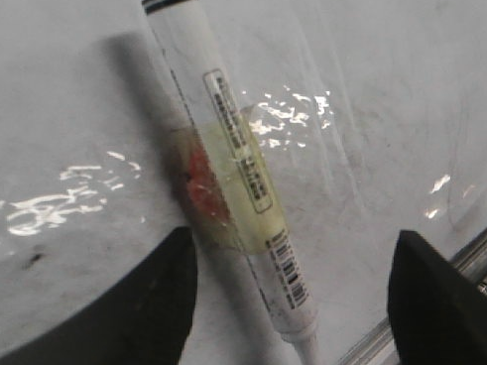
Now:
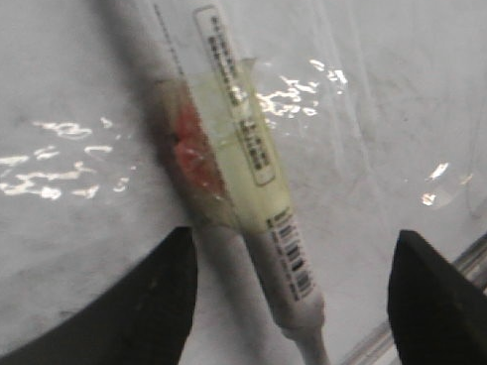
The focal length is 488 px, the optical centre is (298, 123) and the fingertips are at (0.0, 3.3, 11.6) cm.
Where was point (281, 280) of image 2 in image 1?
[279, 291]
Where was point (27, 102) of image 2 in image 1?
[67, 154]
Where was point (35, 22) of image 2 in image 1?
[72, 88]
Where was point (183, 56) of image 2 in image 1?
[194, 110]
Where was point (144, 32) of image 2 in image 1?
[160, 88]
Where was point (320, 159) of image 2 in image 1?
[312, 185]
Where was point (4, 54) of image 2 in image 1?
[48, 116]
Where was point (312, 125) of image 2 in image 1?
[304, 156]
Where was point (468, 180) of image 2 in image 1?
[449, 196]
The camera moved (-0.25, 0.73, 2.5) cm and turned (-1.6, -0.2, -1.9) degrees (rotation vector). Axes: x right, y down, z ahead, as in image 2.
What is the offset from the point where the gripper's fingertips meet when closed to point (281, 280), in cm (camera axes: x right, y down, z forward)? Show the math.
Match in image 1: (279, 291)
Lens distortion: small
With the camera's turn undone = (279, 291) rotated by (1.6, 0.2, 1.9) degrees = (276, 275)
Disparity in x = 276 - 281 = -5 px, too small to triangulate
Depth by eye ≈ 12.2 cm
Right of the camera = (x - centre x) × depth / focal length = (281 - 298) × 12.2 / 488 = -0.4 cm
Down from the camera = (y - centre y) × depth / focal length = (280 - 123) × 12.2 / 488 = 3.9 cm
Offset = (right, down, depth) - fingertips = (-0.4, 3.9, 12.2) - (0.0, 3.3, 11.6) = (-0.4, 0.6, 0.6) cm
Between the fingers? yes
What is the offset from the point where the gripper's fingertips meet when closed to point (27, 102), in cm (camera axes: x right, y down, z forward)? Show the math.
Match in image 1: (67, 154)
Lens distortion: small
With the camera's turn undone = (67, 154) rotated by (1.6, 0.2, 1.9) degrees = (69, 133)
Disparity in x = 69 - 27 = 42 px
Pixels from centre = 69 - 298 = -229 px
Depth = (focal length × move right - pixels from centre × move ahead) / disparity = (488 × (-0.25) - (-229) × 2.5) / 42 = (-122 - (-572.5)) / 42 = 450.5 / 42 = 10.7 cm
Right of the camera = (x - centre x) × depth / focal length = (27 - 298) × 10.7 / 488 = -5.9 cm
Down from the camera = (y - centre y) × depth / focal length = (102 - 123) × 10.7 / 488 = -0.5 cm
Offset = (right, down, depth) - fingertips = (-5.9, -0.5, 10.7) - (0.0, 3.3, 11.6) = (-5.9, -3.8, -0.9) cm
Between the fingers? no
